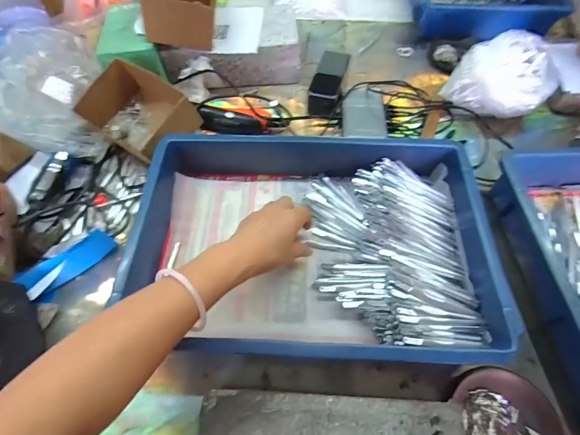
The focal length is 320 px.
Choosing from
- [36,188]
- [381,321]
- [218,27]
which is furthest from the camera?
[218,27]

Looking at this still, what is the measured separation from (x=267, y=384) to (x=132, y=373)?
179 millimetres

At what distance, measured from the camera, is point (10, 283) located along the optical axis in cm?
36.6

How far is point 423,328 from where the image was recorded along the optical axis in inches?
13.38

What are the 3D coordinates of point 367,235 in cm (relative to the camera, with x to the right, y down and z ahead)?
(10.4, 2.4, 42.8)

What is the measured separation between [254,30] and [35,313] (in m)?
0.554

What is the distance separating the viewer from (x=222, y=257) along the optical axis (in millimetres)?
299

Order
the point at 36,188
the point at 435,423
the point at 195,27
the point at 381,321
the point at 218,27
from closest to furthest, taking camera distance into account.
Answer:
the point at 435,423 → the point at 381,321 → the point at 36,188 → the point at 195,27 → the point at 218,27

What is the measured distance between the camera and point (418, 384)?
14.40 inches

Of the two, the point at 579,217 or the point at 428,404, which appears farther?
the point at 579,217

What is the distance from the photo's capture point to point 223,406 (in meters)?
0.308

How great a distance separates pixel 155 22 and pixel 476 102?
544 mm

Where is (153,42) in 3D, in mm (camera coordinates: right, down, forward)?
(-223, -286, 524)

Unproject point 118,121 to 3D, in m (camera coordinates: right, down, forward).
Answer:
(-0.285, -0.159, 0.534)

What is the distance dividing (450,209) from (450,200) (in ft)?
0.043

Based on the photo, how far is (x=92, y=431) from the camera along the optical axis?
227 millimetres

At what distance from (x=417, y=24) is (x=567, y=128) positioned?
0.383 m

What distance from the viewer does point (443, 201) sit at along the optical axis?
44.2cm

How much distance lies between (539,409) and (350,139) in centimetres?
40.4

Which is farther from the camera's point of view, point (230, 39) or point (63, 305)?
point (230, 39)

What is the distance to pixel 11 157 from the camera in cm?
51.8

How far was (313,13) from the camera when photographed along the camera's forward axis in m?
0.772
